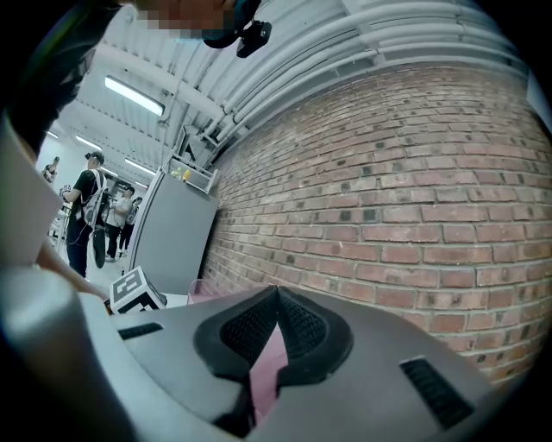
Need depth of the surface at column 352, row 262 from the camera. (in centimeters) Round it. The camera is 36 cm from the surface at column 352, row 262.
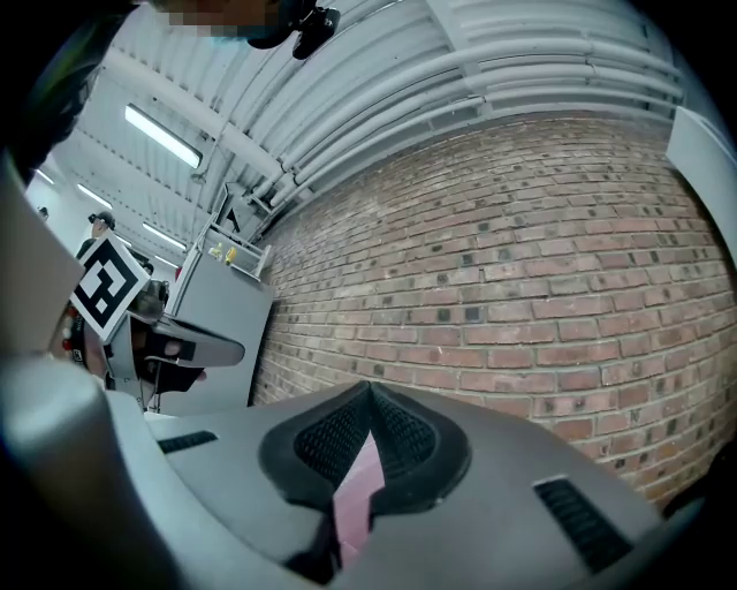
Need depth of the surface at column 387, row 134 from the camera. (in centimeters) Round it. The camera is 91 cm from the surface at column 387, row 134.
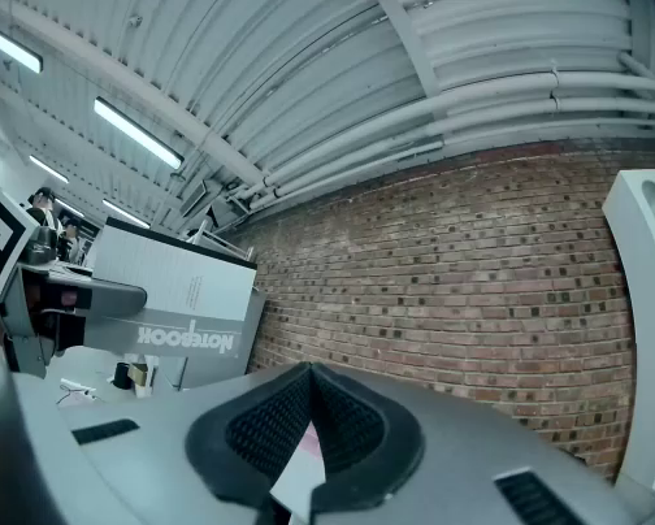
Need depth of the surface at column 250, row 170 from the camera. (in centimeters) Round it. The camera is 202 cm from the surface at column 250, row 170.
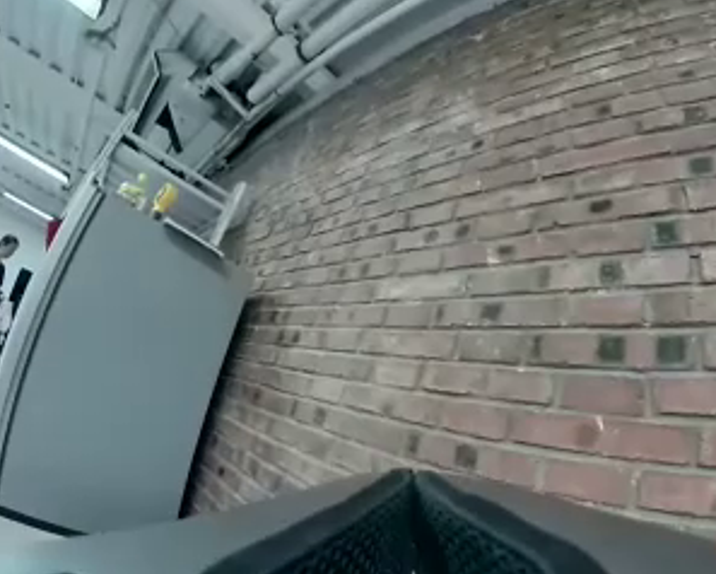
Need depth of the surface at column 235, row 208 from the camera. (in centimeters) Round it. The camera is 161 cm from the surface at column 235, row 208.
